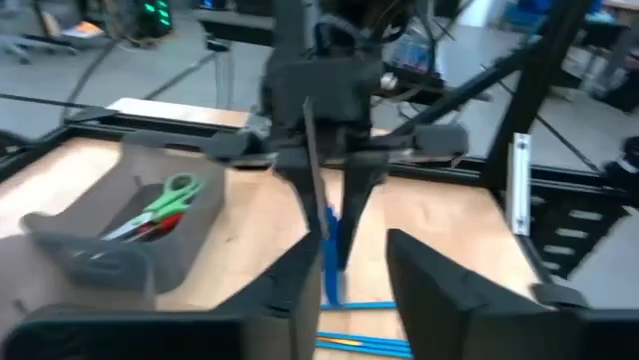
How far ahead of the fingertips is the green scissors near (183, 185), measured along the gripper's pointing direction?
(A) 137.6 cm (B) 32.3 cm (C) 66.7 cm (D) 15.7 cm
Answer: B
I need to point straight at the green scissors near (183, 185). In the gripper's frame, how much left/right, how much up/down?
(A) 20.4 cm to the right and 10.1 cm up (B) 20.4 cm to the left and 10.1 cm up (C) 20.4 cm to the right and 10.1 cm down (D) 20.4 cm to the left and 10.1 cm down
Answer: D
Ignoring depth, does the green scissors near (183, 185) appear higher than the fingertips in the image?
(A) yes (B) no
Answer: A
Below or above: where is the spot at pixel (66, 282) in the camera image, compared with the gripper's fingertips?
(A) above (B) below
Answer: B
